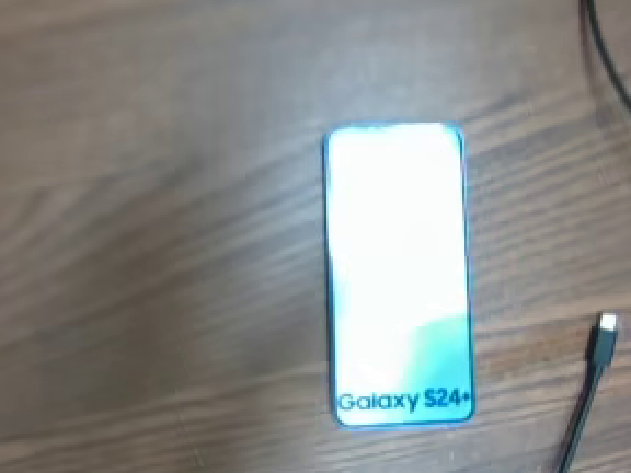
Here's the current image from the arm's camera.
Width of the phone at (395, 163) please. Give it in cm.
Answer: The phone at (395, 163) is roughly 7.5 centimetres across.
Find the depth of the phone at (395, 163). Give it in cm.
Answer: Looking through the camera, the phone at (395, 163) is about 38.6 centimetres away.
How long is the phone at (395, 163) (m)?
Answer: The longest visible dimension of the phone at (395, 163) is 0.159 metres.
